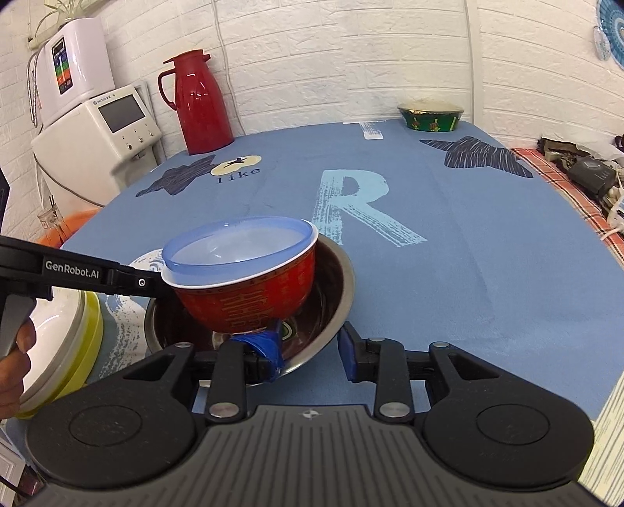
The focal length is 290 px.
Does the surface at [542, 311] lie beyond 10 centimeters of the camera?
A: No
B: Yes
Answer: B
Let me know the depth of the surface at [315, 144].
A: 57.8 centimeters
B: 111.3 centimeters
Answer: A
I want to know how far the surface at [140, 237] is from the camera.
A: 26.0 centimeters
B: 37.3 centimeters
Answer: B
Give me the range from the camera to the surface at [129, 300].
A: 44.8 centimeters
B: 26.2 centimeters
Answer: B
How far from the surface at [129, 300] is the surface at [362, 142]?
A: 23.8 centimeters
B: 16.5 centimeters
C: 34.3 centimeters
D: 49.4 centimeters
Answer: D
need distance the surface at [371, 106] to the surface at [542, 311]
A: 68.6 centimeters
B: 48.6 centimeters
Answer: A
